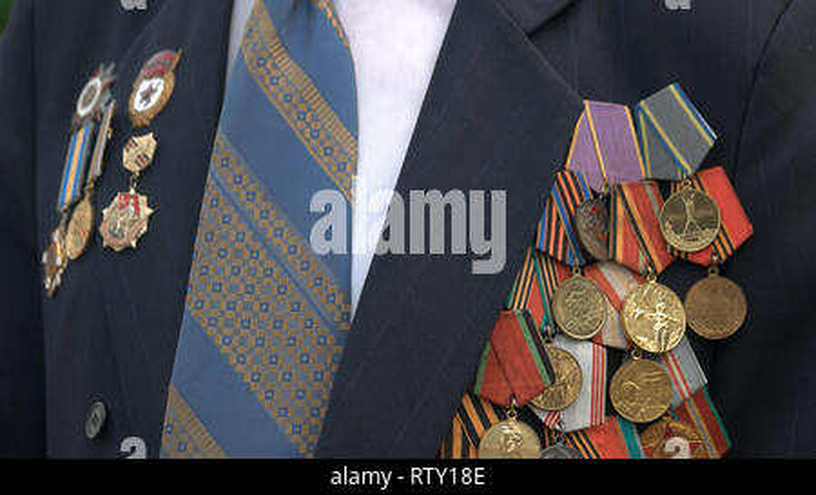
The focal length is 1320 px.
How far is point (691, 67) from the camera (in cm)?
59.7
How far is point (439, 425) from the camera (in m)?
0.56
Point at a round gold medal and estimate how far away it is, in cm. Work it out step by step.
Position in the image: (653, 318)
Edges: (641, 285), (668, 350)
Size in the image = √((668 - 641)² + (350 - 285)²) = 70 px
Actual size ≈ 3.1 cm
Distance = focal length × actual size / size in the image = 1320 × 3.1 / 70 = 58.5 cm
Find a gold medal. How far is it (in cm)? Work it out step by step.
Position in the image: (87, 202)
Edges: (73, 260), (113, 100)
Size in the image = √((113 - 73)² + (260 - 100)²) = 165 px
Actual size ≈ 8.2 cm
Distance = focal length × actual size / size in the image = 1320 × 8.2 / 165 = 65.6 cm
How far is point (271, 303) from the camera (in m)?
0.58
